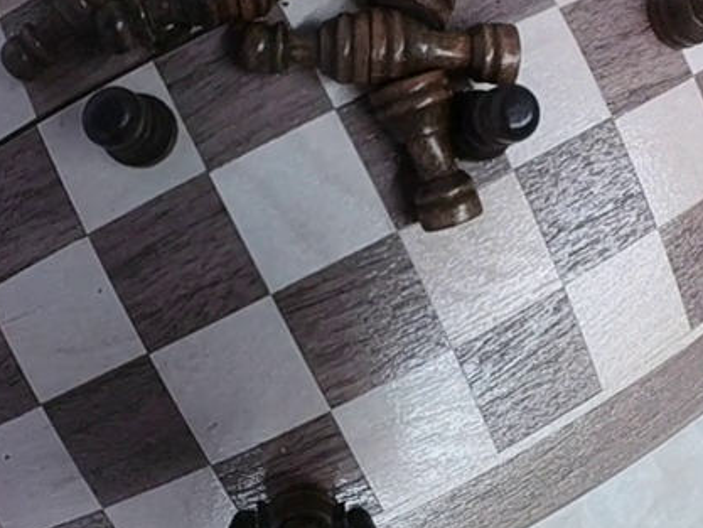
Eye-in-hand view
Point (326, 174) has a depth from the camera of 12.7 cm.
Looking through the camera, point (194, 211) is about 12.5 cm away.
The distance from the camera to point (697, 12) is 11.9 cm.
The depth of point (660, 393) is 14.2 cm.
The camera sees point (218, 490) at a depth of 13.1 cm.
